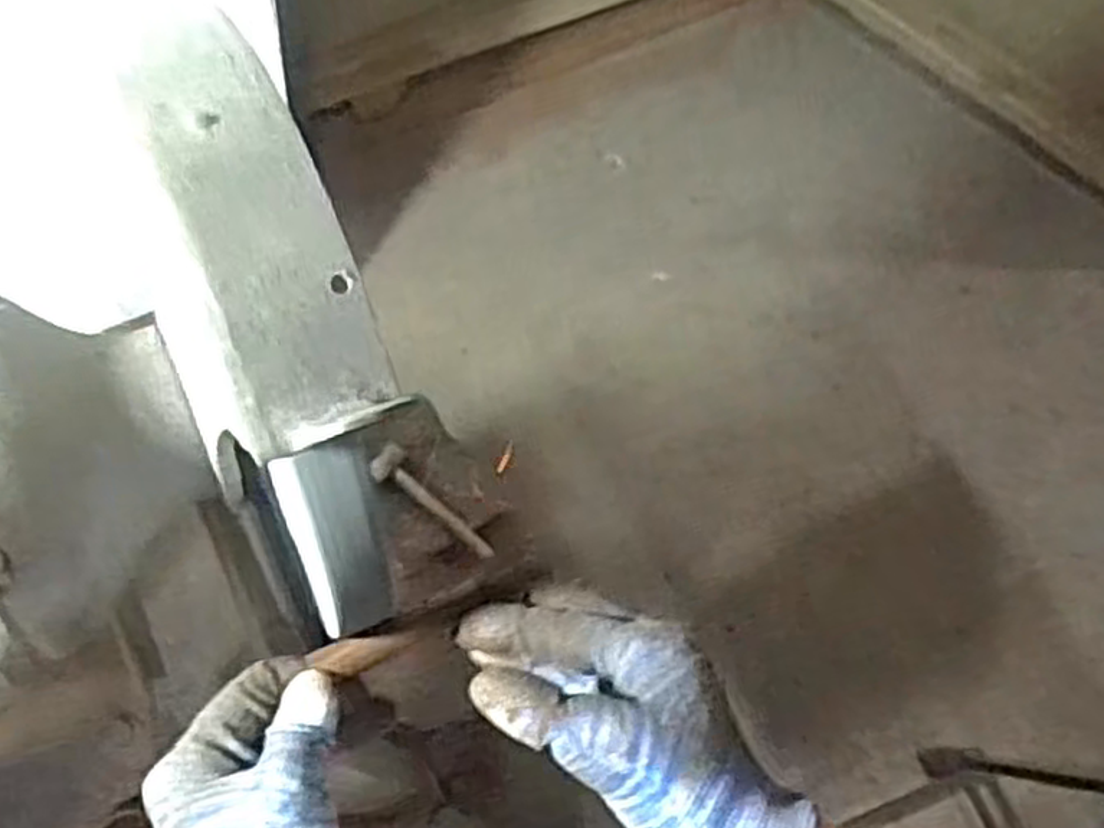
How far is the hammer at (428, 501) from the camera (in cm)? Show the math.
Edges: (382, 447), (486, 559)
Physical span across the line of sight ≈ 10.7 cm
Span in pixels = √((486 - 382)² + (559 - 447)²) = 153 px
Focal length ≈ 1040 px
Distance = focal length · physical span / span in pixels = 1040 · 10.7 / 153 = 72.7 cm
